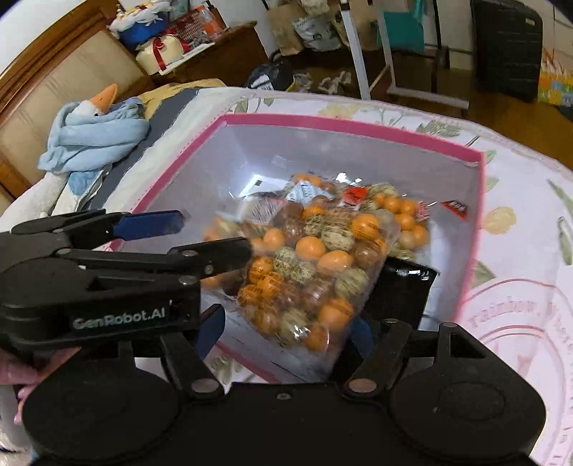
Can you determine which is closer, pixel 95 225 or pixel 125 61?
pixel 95 225

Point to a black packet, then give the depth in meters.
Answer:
(405, 287), 0.150 meters

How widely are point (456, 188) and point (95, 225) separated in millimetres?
281

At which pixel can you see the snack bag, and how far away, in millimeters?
[312, 272], 128 millimeters

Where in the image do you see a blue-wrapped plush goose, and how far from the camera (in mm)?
[97,133], 545 mm

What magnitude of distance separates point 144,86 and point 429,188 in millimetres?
1090

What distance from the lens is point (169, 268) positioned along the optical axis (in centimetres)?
10.0

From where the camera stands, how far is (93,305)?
0.065m

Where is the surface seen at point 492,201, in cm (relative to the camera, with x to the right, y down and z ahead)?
(23.7, -5.3, 23.0)

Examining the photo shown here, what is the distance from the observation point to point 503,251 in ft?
0.663

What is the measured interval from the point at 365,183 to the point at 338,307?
18.6cm

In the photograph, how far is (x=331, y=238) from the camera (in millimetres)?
133

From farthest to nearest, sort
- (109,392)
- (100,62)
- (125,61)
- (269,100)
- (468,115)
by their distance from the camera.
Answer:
1. (468,115)
2. (125,61)
3. (100,62)
4. (269,100)
5. (109,392)

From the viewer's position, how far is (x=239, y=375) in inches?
9.60

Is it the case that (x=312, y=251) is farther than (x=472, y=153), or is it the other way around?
(x=472, y=153)

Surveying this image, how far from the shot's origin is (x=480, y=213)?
134 mm

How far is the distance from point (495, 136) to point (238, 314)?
414 mm

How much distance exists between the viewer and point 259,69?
0.911 meters

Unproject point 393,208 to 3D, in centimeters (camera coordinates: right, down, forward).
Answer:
(9.5, -3.4, 21.4)

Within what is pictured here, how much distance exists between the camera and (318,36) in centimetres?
108.8
